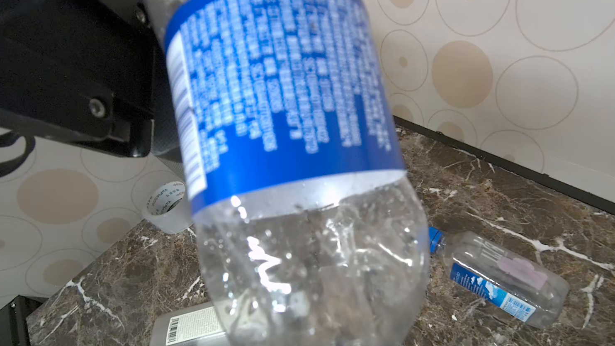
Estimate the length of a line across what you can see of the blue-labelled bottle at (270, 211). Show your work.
Actual size ≈ 5.5 cm
Opposite edges: (196, 227), (408, 182)
Size in pixels = √((408 − 196)² + (227 − 182)²) = 217 px
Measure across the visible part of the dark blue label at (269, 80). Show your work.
Actual size ≈ 5.5 cm
Opposite edges: (174, 101), (377, 58)
Size in pixels = √((377 − 174)² + (101 − 58)²) = 208 px
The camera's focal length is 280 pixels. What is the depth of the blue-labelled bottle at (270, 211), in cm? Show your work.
Depth = focal length × actual size ÷ size in pixels = 280 × 5.5 ÷ 217 = 7.1 cm
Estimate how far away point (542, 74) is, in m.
0.372
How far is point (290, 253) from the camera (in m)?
0.062
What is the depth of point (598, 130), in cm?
36.9
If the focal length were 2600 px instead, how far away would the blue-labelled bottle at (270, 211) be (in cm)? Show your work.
Depth = focal length × actual size ÷ size in pixels = 2600 × 5.5 ÷ 217 = 65.9 cm
